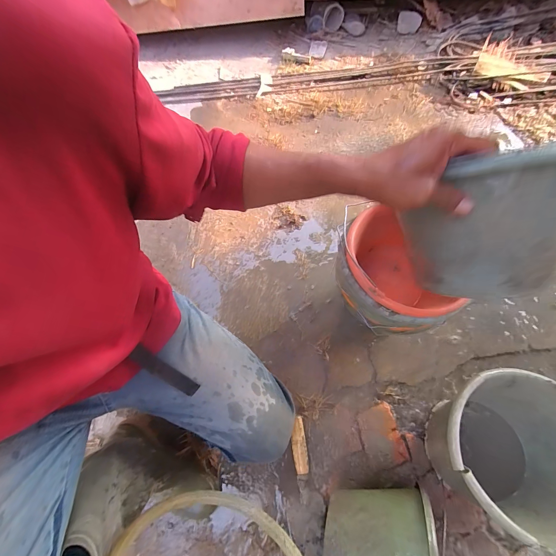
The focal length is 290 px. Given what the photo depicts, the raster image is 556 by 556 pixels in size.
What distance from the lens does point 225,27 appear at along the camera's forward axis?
3.681 ft

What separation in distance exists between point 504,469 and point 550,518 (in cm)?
8.9

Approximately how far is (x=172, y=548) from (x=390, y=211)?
843 millimetres

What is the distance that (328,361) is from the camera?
72.1 centimetres

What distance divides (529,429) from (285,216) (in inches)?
30.83

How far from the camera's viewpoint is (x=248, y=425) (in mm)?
497

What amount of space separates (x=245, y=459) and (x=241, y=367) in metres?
0.175

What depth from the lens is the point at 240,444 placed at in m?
0.502

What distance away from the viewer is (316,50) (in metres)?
1.184

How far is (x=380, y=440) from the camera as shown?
66.0 cm

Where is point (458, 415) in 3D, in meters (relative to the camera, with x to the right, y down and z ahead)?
(0.316, 0.241, 0.500)

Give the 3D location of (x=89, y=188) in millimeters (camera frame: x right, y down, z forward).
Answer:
(-125, -60, 190)

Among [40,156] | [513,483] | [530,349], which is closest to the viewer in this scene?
[40,156]

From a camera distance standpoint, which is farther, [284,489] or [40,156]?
[284,489]

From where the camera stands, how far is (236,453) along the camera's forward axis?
519 mm

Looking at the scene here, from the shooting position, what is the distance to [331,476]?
0.638 m

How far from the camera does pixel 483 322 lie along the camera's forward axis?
75.7 centimetres

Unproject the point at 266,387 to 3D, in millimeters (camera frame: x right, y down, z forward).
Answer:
(-21, 206, 538)

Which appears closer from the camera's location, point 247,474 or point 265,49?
point 247,474

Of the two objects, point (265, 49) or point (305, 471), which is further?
point (265, 49)

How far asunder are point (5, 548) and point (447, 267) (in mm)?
565

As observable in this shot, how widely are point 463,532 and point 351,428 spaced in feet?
0.970

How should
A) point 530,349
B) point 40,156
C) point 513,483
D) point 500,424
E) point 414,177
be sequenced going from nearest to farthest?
1. point 40,156
2. point 414,177
3. point 513,483
4. point 500,424
5. point 530,349
